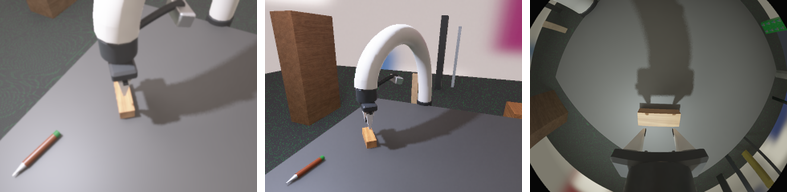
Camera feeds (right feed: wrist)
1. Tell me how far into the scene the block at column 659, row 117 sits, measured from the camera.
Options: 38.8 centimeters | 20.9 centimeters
20.9 centimeters
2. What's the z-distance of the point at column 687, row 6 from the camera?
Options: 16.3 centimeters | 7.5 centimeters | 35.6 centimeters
16.3 centimeters
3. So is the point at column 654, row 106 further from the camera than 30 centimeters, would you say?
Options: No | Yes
No
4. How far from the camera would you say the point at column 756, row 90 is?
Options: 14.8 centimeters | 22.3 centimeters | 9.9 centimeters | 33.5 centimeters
22.3 centimeters
